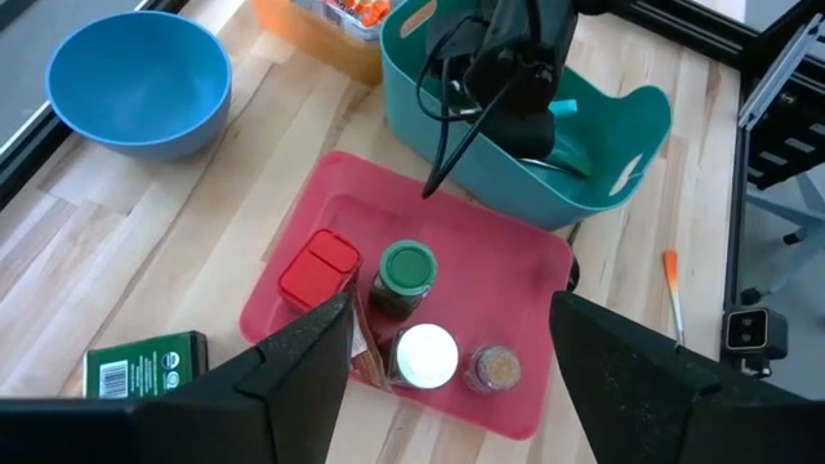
fingertips to the small green box at pixel (138, 369) along approach axis (millimeters) = 175
range to the green-lidded jar at pixel (407, 270) (millimeters) = 315
end effector to the red-lidded container at pixel (322, 270) axial (millimeters) = 204
the green-lidded jar at pixel (407, 270) side relative to gripper (left/right) = left
left-right and up-down from the gripper axis to the small green box at pixel (138, 369) (millimeters; use signs: + is left and up) = 231, -156
the red-lidded container at pixel (322, 270) sideways distance from gripper (millimeters; count left as positive) = 84
